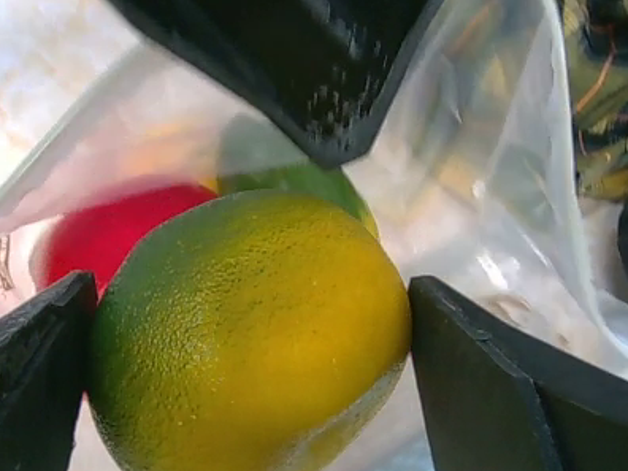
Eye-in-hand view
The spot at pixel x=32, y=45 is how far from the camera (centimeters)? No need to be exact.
34 cm.

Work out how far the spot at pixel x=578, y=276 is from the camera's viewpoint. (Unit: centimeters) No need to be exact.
43 cm.

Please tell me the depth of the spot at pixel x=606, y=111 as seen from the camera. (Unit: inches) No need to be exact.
17 in.

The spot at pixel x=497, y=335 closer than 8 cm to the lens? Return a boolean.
False

